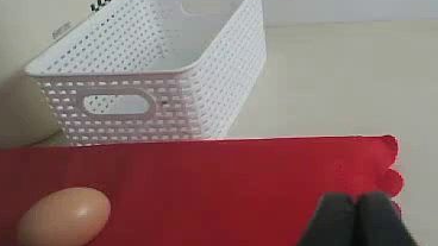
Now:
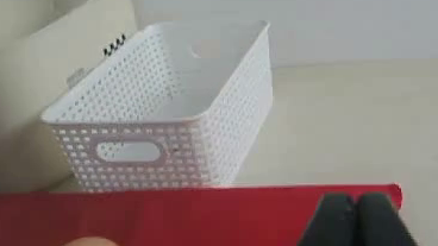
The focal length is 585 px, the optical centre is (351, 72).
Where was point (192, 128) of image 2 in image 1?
[181, 80]
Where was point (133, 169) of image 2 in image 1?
[122, 122]
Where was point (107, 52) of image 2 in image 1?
[95, 8]
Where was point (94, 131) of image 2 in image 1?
[80, 83]
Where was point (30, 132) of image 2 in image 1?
[14, 85]
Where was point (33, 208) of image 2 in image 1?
[20, 162]
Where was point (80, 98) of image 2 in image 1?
[66, 52]
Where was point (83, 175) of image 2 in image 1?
[70, 128]
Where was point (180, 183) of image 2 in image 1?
[170, 136]
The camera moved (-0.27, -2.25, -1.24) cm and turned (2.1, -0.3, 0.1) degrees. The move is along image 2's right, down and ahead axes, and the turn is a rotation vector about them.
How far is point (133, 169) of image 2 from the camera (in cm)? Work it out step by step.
Same point in image 1: (122, 122)
Lens distortion: small
Corrected for the turn = (122, 122) rotated by (-2.1, 0.3, -0.1) degrees = (125, 144)
Disparity in y = 144 - 169 = -25 px
Pixels from centre = 144 - 72 = 72 px
Depth = (focal length · move down - pixels from centre · move ahead) / disparity = (585 · (-2.25) - 72 · (-1.24)) / (-25) = (-1316.25 - (-89.28)) / (-25) = -1226.97 / (-25) = 49.1 cm
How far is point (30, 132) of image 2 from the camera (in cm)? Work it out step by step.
Same point in image 1: (14, 85)
Lens distortion: too large to triangulate
Depth ≈ 51.8 cm
